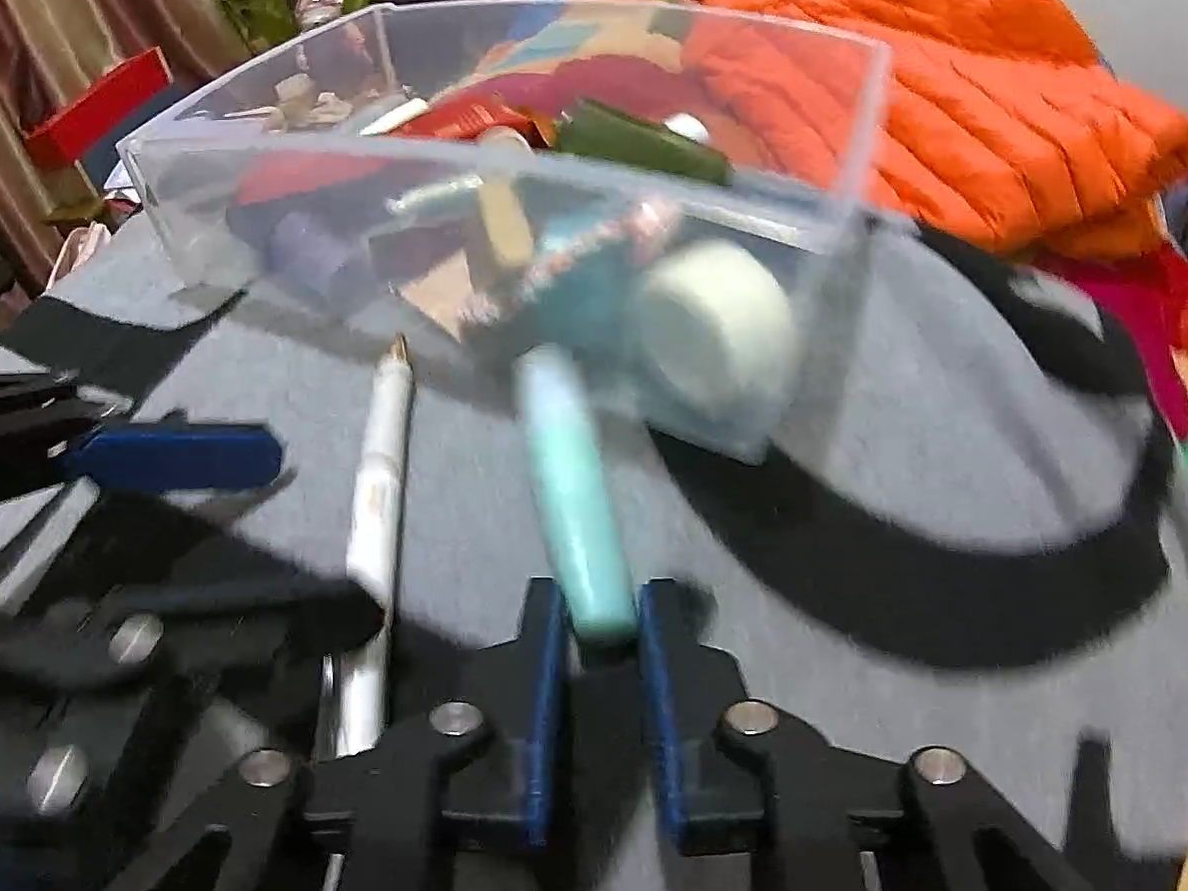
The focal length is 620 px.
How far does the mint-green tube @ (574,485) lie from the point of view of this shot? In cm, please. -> Its depth is about 13.0 cm.
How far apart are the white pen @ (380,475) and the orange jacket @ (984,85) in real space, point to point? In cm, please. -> I get 48.2 cm.
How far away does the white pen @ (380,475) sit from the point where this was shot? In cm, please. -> Roughly 14.8 cm.
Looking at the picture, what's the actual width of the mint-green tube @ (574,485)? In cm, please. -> 1.6 cm
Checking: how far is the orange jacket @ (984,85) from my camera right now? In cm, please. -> 33.3 cm or so.
